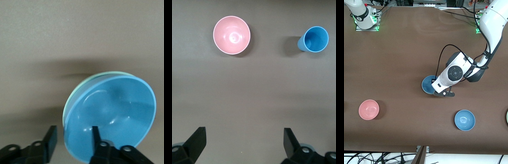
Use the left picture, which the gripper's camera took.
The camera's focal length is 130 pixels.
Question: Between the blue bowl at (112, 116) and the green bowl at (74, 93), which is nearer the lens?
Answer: The green bowl.

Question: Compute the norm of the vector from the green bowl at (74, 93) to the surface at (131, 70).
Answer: About 11.6 cm.

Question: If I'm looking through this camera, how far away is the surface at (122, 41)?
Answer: About 21.3 cm.

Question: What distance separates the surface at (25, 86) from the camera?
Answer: About 21.2 cm.

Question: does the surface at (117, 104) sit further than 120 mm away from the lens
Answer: Yep.

